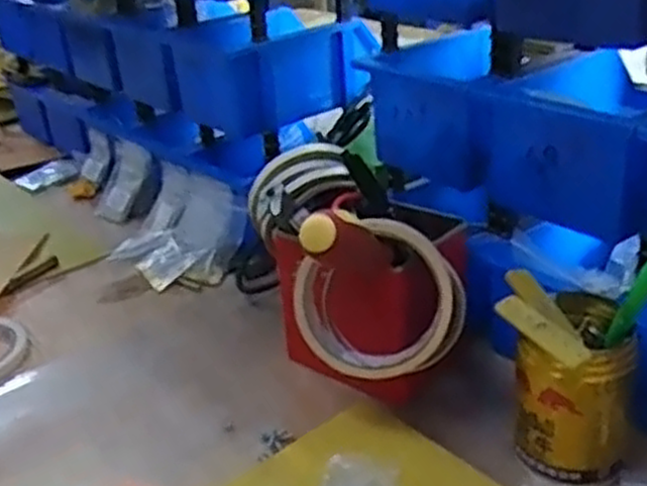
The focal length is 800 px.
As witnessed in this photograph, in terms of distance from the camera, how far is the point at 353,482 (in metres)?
0.444

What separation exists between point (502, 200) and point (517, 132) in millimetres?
82

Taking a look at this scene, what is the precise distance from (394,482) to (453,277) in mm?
122

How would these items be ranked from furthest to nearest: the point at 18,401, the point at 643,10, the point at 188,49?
the point at 188,49 > the point at 18,401 > the point at 643,10

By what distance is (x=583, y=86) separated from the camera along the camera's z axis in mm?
549

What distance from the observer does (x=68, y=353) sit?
601mm

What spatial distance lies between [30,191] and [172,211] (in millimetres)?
253

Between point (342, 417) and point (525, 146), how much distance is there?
199 millimetres

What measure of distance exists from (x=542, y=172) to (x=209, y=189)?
33.5cm

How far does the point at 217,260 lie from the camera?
68.6 centimetres

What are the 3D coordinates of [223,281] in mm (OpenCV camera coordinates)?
(-84, 32, 680)

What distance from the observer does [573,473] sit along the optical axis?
431 mm

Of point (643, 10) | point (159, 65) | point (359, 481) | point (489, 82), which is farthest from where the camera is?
point (159, 65)

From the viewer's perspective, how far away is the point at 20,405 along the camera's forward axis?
1.845 feet

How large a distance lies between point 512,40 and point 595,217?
0.382 feet

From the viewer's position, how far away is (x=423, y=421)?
1.625ft

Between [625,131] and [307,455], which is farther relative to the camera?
[307,455]

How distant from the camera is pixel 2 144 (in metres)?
1.053

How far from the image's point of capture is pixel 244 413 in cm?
51.5

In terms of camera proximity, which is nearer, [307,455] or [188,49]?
[307,455]

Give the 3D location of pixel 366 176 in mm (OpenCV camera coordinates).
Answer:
(31, -48, 573)

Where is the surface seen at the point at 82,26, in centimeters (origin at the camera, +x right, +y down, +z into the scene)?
(-25.0, -22.4, 83.6)

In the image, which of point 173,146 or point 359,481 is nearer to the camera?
point 359,481
